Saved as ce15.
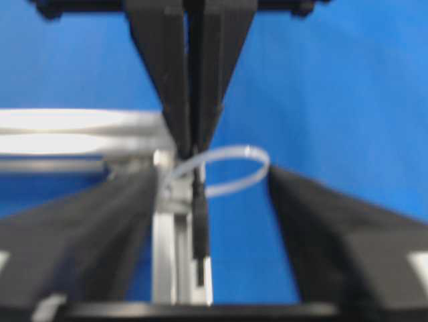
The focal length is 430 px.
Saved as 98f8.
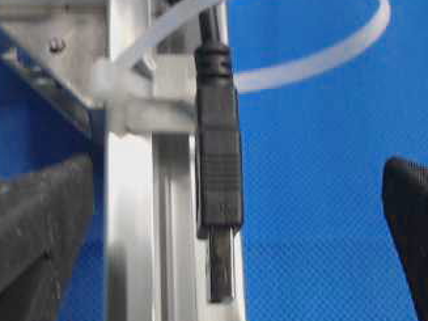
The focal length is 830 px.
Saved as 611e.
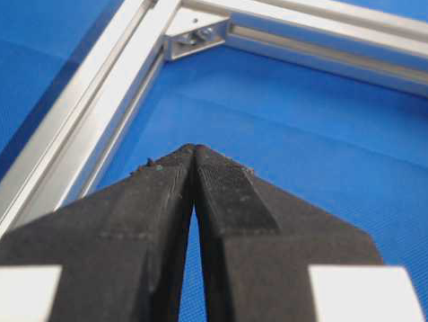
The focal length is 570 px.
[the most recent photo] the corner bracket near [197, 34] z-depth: 272 mm
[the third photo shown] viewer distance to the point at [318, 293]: 67 mm
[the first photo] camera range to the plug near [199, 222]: 191 mm
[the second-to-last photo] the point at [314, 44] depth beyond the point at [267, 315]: 35 mm
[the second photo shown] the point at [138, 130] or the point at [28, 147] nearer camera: The point at [138, 130]
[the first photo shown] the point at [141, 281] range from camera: 237 mm
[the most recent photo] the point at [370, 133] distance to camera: 258 mm
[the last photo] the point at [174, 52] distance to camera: 271 mm
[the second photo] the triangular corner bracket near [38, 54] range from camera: 203 mm
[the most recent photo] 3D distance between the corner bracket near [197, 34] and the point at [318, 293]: 219 mm
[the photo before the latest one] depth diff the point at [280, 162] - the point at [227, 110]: 66 mm
